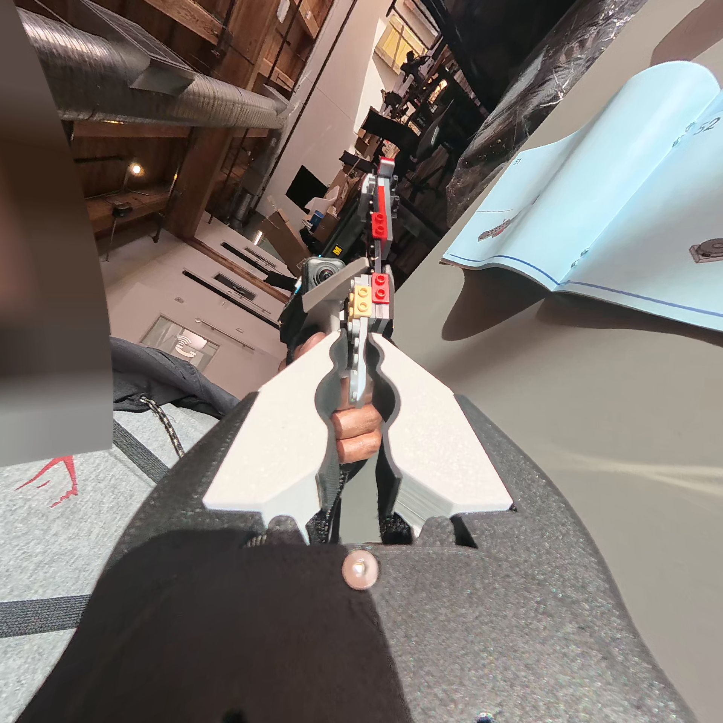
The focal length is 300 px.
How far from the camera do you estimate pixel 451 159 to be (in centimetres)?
311.0

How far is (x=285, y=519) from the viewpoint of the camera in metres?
0.06

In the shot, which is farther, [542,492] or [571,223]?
[571,223]

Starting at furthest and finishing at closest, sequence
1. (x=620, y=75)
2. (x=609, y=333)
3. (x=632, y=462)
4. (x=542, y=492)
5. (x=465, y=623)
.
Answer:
(x=620, y=75) > (x=609, y=333) > (x=632, y=462) > (x=542, y=492) > (x=465, y=623)

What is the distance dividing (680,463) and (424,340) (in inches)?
8.00

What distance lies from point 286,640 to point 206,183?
20.163 feet

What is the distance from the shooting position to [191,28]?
11.022ft

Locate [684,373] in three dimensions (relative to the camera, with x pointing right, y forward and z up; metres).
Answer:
(0.123, 0.116, -0.005)

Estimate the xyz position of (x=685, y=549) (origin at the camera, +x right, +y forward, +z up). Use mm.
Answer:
(101, 94, -59)

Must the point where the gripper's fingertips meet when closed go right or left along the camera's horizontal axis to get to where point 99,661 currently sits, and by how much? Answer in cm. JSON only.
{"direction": "left", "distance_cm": 3.6}

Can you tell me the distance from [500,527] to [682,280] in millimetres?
146

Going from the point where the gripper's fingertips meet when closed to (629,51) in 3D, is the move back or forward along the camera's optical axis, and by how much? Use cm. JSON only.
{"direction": "forward", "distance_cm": 9.4}

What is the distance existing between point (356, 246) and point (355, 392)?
7.378ft

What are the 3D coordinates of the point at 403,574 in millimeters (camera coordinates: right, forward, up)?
(7, 50, -35)

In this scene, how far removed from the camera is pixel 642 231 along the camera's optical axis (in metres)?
0.15

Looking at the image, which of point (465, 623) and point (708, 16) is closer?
point (465, 623)

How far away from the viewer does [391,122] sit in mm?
2648

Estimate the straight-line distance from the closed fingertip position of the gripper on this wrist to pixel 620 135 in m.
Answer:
0.19

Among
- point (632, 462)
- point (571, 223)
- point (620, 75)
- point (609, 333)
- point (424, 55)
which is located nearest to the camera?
point (632, 462)

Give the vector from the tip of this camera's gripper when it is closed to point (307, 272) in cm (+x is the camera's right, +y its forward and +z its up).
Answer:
(-5.1, 14.6, 7.3)

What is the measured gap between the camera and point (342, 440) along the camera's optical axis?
0.22m

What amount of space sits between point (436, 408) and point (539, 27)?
1.27 m

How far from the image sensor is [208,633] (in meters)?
0.04

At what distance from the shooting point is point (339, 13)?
16.367 ft

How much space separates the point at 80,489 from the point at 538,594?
28.5 centimetres

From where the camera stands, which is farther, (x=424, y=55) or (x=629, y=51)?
(x=424, y=55)

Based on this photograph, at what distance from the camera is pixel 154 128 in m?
3.69
